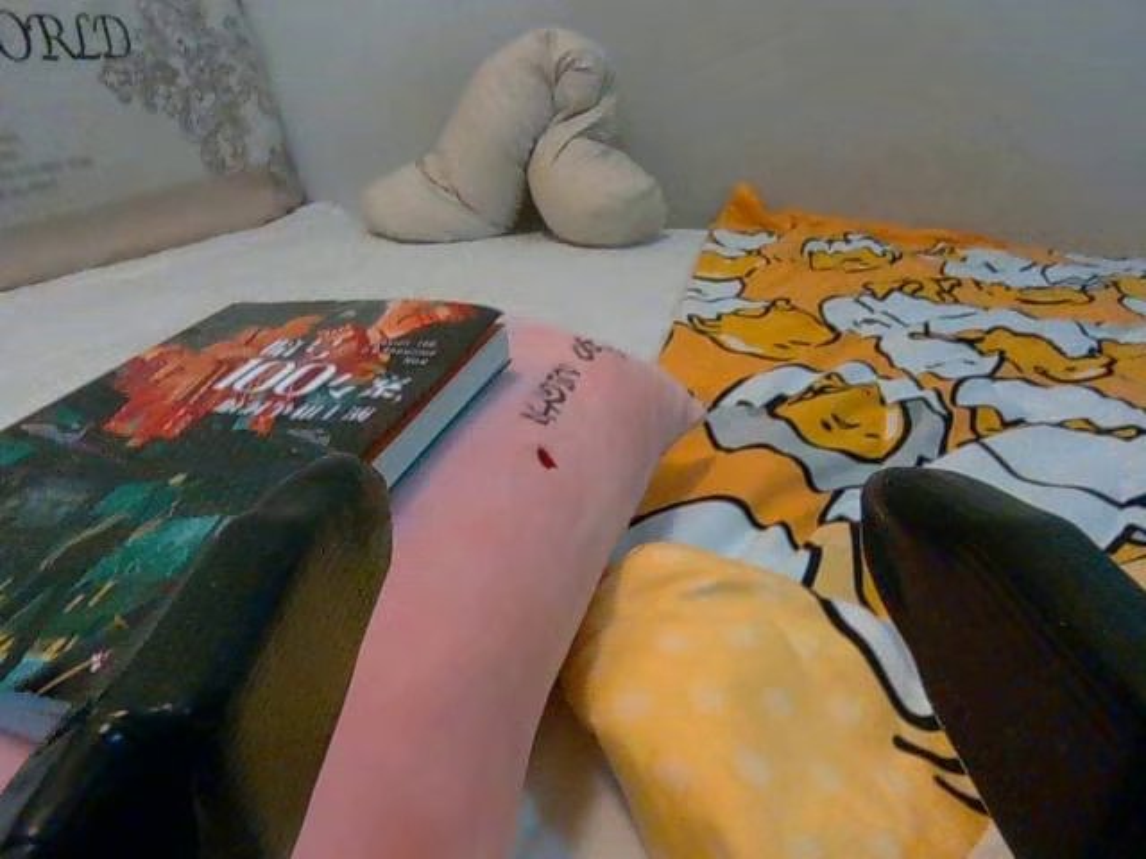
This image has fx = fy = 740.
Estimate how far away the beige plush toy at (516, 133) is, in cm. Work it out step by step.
True span ≈ 26.1 cm
Endpoints: (514, 222), (519, 38)
Span in the image = √((519 - 514)² + (222 - 38)²) = 184 px
Depth = focal length · true span / span in the image = 740 · 26.1 / 184 = 105.0 cm
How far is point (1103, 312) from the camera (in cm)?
76.1
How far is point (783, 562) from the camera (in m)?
0.373
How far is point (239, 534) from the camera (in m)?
0.076
